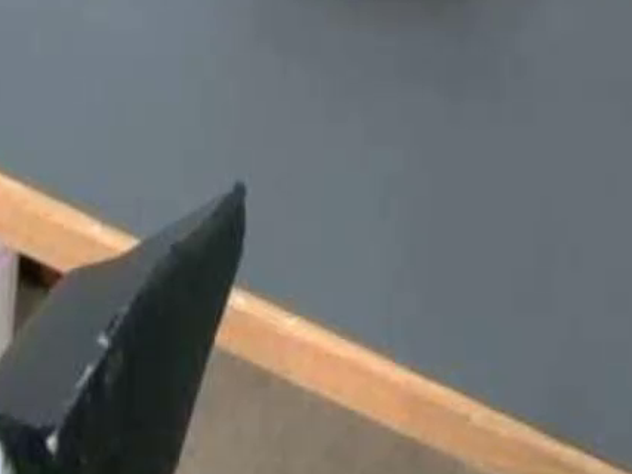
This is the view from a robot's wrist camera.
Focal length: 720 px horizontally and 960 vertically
Guess how far the spot at (216,449) is from the lens. (Unit: centimeters) 114 cm.
In this picture, how far from the camera is the spot at (316,467) in centimeters? 114 cm.
If I drew a straight line from the spot at (278,49) to the spot at (316,467), how long would it be in centimeters? 83 cm.
Report the point-to-point distance between the spot at (51,245) and the spot at (506,414). (Unit: centimeters) 18 cm.
